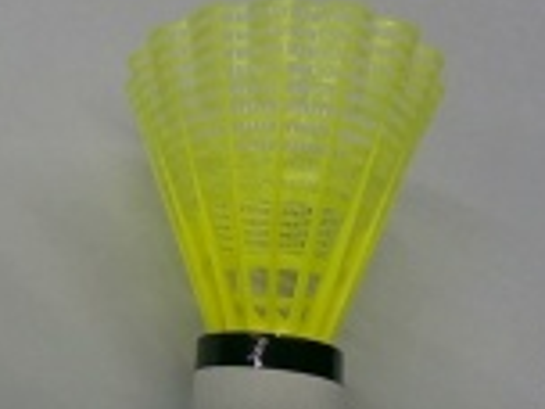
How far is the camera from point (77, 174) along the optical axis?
0.18 meters

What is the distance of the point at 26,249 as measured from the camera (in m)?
0.16

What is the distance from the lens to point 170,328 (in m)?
0.16

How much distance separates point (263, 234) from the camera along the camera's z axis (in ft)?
0.46

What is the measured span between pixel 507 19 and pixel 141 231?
5.76 inches

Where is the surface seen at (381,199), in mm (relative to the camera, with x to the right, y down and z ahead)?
(19, -1, 150)

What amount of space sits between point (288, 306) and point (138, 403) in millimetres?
38

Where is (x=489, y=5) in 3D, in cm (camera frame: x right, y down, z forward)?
(6.6, -6.3, 26.2)

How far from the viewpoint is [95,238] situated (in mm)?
171

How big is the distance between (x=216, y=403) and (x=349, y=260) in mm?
35

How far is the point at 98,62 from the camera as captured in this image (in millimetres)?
204

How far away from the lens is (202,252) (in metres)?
0.15

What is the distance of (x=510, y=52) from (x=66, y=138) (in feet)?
0.46

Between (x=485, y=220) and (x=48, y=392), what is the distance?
0.12 metres

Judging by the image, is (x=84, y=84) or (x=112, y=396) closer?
(x=112, y=396)

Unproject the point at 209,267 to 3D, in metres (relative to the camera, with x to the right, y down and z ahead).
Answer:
(-0.012, 0.012, 0.147)

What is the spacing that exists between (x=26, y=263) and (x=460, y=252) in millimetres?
102

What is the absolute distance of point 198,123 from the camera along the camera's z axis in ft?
0.47

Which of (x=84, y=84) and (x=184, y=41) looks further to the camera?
(x=84, y=84)

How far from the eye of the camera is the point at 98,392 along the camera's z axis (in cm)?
15.1
